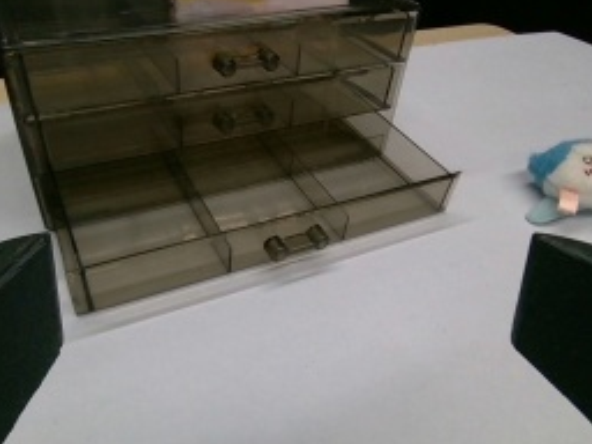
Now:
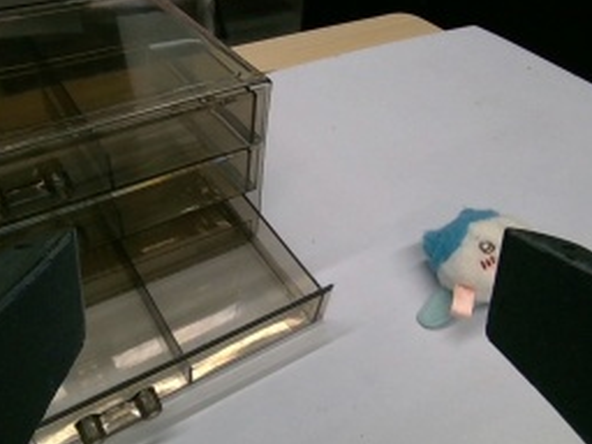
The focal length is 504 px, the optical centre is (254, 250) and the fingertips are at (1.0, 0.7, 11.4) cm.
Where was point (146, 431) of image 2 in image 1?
[312, 264]
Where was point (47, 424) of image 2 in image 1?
[243, 229]
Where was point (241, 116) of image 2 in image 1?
[388, 43]
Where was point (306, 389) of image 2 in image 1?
[437, 253]
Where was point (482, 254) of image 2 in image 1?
[585, 165]
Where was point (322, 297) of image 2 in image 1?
[451, 181]
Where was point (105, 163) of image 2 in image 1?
[296, 50]
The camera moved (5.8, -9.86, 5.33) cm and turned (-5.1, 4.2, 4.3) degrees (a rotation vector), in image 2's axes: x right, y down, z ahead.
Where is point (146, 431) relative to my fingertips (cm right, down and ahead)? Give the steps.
In image 1: (312, 264)
Lens distortion: small
With the camera's turn undone = (312, 264) rotated by (5.1, -4.2, -4.3) degrees = (274, 216)
Shift in y = 216 - 431 = -215 px
Pixels from centre = 216 - 250 = -34 px
Depth = (focal length * move down - pixels from centre * move ahead) / shift = (504 * (-9.86) - (-34) * 5.33) / (-215) = (-4969.44 - (-181.22)) / (-215) = -4788.22 / (-215) = 22.3 cm
Right of the camera = (x - centre x) * depth / focal length = (146 - 254) * 22.3 / 504 = -4.8 cm
Down from the camera = (y - centre y) * depth / focal length = (431 - 250) * 22.3 / 504 = 8.0 cm
From the fingertips = (right, down, depth) - fingertips = (-4.8, 8.0, 22.3) - (1.0, 0.7, 11.4) = (-5.8, 7.3, 10.9) cm
Would closing now pinch that exact spot? no
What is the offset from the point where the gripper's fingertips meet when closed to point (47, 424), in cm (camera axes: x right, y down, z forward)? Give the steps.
In image 1: (243, 229)
Lens distortion: small
With the camera's turn undone = (243, 229) rotated by (5.1, -4.2, -4.3) degrees = (202, 186)
Shift in y = 186 - 424 = -238 px
Pixels from centre = 186 - 250 = -64 px
Depth = (focal length * move down - pixels from centre * move ahead) / shift = (504 * (-9.86) - (-64) * 5.33) / (-238) = (-4969.44 - (-341.12)) / (-238) = -4628.32 / (-238) = 19.4 cm
Right of the camera = (x - centre x) * depth / focal length = (47 - 254) * 19.4 / 504 = -8.0 cm
Down from the camera = (y - centre y) * depth / focal length = (424 - 250) * 19.4 / 504 = 6.7 cm
From the fingertips = (right, down, depth) - fingertips = (-8.0, 6.7, 19.4) - (1.0, 0.7, 11.4) = (-9.0, 6.0, 8.0) cm
Would closing now pinch that exact spot? no
